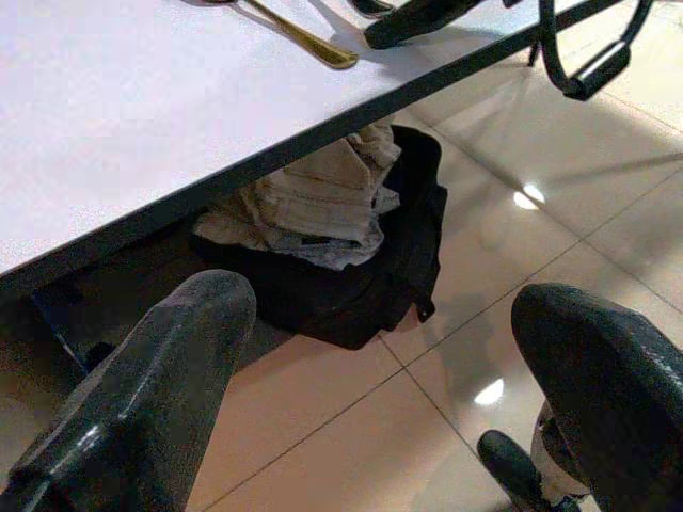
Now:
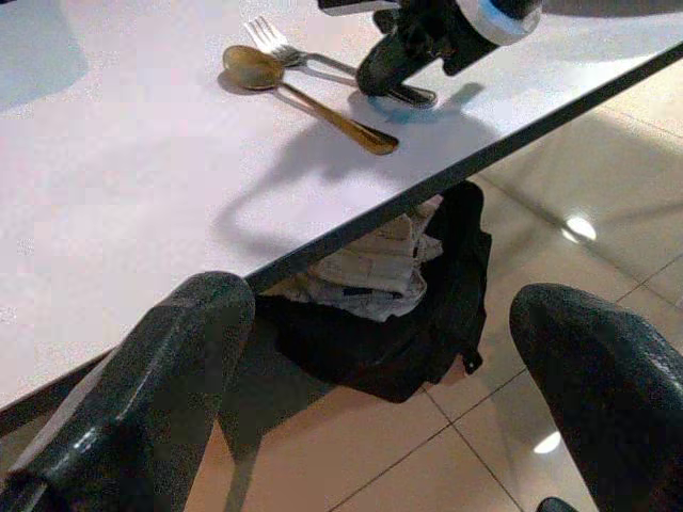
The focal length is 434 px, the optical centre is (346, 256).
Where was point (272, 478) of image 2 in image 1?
[230, 422]
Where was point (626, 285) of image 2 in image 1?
[569, 241]
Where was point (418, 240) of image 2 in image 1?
[377, 191]
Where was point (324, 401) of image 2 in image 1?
[282, 349]
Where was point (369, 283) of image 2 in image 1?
[327, 232]
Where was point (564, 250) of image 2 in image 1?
[515, 206]
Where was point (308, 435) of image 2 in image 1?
[266, 381]
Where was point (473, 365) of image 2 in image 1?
[426, 313]
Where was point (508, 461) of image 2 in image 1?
[455, 401]
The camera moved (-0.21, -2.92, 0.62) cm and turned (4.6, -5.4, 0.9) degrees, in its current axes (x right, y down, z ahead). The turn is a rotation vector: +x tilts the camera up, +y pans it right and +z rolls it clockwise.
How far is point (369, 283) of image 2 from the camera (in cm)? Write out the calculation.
In image 1: (327, 232)
Lens distortion: small
With the camera's turn undone = (327, 232) rotated by (-4.6, 5.4, -0.9) degrees = (368, 267)
Shift in y = 267 - 283 = -16 px
Pixels from centre = 267 - 256 = 11 px
Depth = (focal length * move down - pixels from centre * move ahead) / shift = (434 * (-2.92) - 11 * 0.62) / (-16) = (-1267.28 - 6.82) / (-16) = -1274.1 / (-16) = 79.6 cm
